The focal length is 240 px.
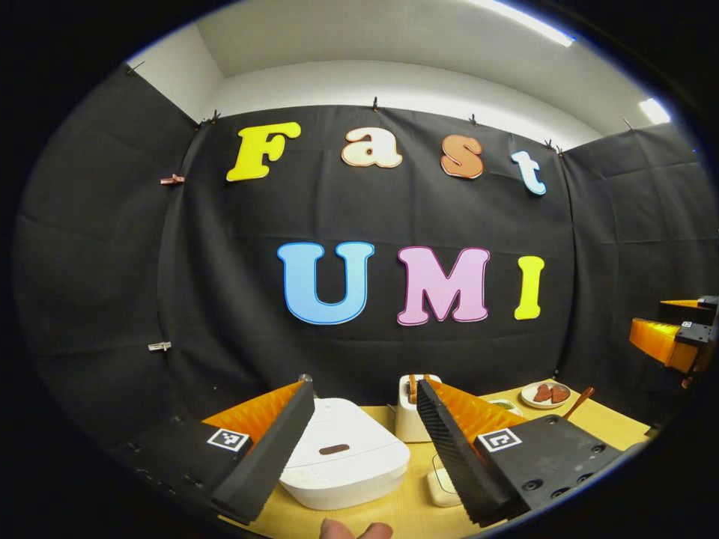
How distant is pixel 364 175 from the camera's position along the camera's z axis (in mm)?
819

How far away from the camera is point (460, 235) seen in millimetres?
812

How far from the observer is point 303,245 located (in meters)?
0.793

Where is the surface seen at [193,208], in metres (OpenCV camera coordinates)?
(-0.657, -0.278, 0.758)

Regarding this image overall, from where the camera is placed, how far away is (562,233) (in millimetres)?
823

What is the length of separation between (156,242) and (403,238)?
0.938 metres

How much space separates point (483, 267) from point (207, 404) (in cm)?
128.3

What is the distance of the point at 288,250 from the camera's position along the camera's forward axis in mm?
789

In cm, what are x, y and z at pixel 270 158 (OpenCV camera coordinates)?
(-34.7, -49.6, 80.2)

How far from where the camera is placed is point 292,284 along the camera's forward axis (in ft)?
2.571

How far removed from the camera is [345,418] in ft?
1.442

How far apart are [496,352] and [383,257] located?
61.9 cm

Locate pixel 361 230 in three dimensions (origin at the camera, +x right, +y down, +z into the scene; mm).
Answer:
(6, -149, 807)

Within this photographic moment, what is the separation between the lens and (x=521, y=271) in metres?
0.808

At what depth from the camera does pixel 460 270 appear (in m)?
0.803

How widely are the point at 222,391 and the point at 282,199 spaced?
0.886 metres

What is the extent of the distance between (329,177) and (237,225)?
391 millimetres

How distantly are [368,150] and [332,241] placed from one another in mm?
434
